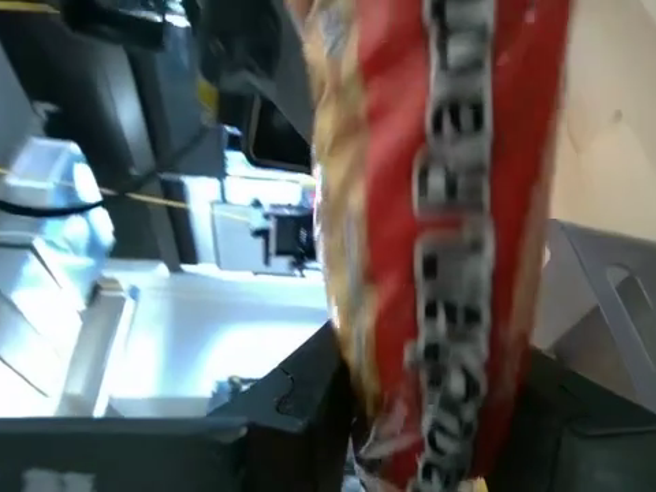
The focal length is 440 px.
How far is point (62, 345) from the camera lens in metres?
3.797

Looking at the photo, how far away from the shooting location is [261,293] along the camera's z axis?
160.70 inches

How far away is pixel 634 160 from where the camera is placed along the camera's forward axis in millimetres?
258

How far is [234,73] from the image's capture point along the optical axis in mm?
178

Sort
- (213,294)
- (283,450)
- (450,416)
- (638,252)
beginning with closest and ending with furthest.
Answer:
(283,450) → (450,416) → (638,252) → (213,294)

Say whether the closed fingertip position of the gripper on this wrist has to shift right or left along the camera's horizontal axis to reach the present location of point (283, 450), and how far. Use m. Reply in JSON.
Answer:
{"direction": "left", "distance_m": 0.024}

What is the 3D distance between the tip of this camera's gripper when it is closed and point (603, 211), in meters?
0.245

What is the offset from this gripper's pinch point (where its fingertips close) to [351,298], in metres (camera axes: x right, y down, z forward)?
(-0.015, -0.012, -0.040)

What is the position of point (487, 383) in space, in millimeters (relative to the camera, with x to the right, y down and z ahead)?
(24, 21, 65)

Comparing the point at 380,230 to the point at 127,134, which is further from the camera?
the point at 127,134

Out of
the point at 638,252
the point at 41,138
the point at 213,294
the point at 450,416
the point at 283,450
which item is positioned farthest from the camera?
the point at 213,294

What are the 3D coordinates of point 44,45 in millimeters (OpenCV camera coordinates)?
(-1858, -1318, 3057)

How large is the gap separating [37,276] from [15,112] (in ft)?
3.901

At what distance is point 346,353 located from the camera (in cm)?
7.4

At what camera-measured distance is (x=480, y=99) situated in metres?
0.051

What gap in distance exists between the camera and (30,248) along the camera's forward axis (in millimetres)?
3425

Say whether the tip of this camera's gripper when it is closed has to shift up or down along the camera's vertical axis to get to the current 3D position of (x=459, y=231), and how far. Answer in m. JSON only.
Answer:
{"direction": "up", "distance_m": 0.022}

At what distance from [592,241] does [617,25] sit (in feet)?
0.534

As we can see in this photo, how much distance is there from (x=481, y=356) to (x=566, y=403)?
0.013 m

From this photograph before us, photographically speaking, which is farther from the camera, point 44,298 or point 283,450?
point 44,298

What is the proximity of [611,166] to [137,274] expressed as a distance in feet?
14.285

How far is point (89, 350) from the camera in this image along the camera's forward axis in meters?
3.852

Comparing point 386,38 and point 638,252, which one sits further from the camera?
point 638,252

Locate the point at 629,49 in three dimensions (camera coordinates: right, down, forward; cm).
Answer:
(19.1, -12.4, 26.4)

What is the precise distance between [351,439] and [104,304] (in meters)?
4.437

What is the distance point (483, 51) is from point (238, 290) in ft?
13.597

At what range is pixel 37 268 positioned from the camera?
3466mm
